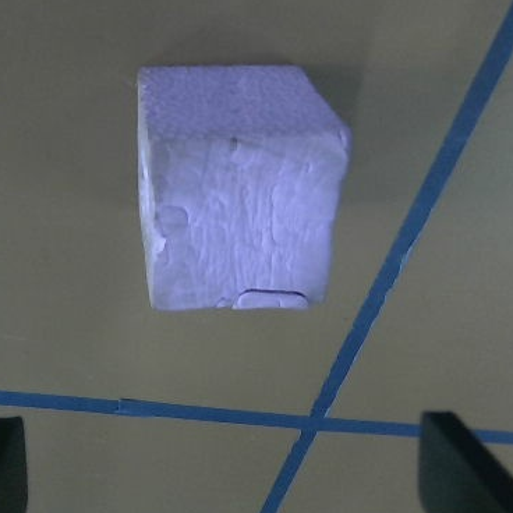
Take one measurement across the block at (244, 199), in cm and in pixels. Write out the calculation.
True size ≈ 8.3 cm
Endpoints: (244, 66), (244, 308)
Size in pixels = 308 - 66 = 242 px
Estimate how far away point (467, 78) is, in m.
0.240
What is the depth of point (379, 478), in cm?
36.4
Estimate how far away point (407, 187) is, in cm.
26.2
